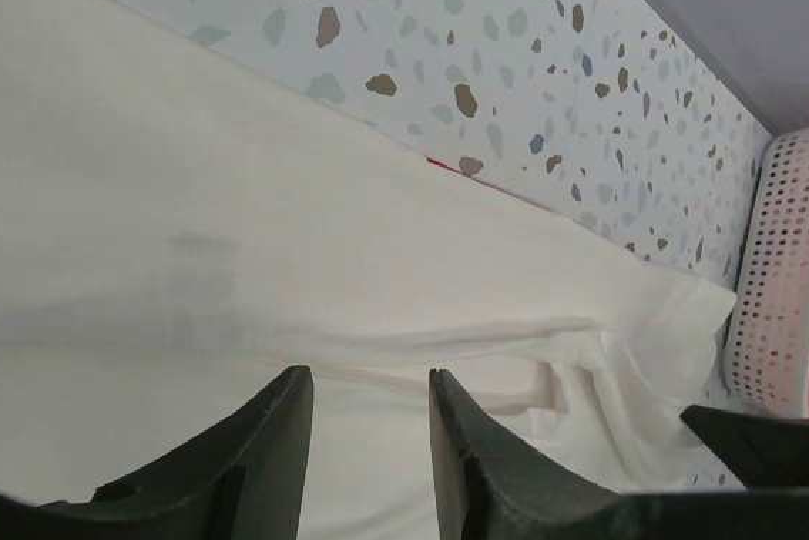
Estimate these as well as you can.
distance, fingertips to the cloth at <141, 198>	134 millimeters
